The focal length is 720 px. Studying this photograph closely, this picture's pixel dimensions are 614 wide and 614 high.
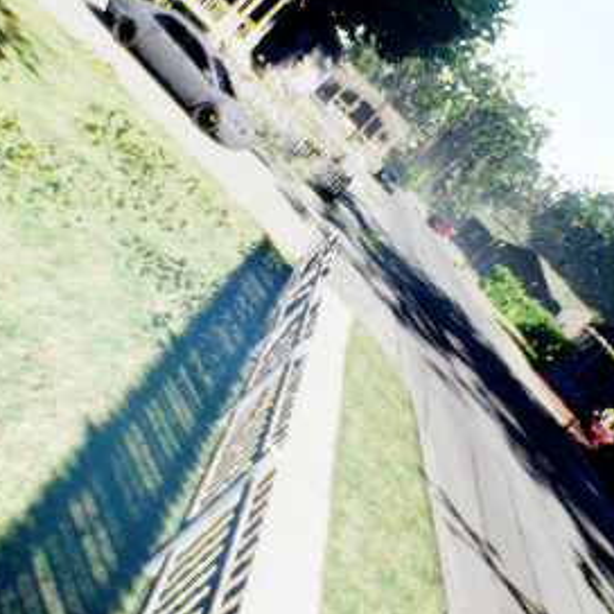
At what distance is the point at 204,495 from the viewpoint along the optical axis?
6.01 metres

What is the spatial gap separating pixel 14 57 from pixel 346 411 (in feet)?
24.7

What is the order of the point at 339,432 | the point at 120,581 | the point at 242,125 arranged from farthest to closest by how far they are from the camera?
the point at 242,125 → the point at 339,432 → the point at 120,581

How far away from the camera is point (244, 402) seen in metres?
7.67

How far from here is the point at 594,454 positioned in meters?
31.5

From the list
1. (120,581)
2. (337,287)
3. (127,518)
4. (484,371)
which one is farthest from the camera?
(484,371)

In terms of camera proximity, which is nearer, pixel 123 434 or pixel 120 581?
pixel 120 581

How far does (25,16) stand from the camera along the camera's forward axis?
44.4ft

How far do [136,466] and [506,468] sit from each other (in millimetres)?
12888

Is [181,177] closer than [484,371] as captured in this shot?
Yes

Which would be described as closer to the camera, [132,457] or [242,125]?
[132,457]

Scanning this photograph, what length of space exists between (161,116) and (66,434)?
464 inches

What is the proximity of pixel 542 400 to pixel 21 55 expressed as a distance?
29.2 metres

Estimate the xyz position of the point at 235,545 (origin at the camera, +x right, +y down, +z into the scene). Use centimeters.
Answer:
(-40, 136, 430)

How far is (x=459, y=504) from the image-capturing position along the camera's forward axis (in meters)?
12.3

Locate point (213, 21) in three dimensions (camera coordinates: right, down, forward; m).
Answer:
(-4.48, -13.99, 34.66)

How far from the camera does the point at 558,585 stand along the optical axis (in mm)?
13338

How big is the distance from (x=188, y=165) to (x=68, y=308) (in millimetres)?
8229

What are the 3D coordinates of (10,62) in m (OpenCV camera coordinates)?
(-4.47, -3.75, 11.01)

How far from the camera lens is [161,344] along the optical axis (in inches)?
316

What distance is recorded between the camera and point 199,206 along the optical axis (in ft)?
43.2

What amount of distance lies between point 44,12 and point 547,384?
3759 centimetres

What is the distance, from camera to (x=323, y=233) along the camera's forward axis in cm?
2145
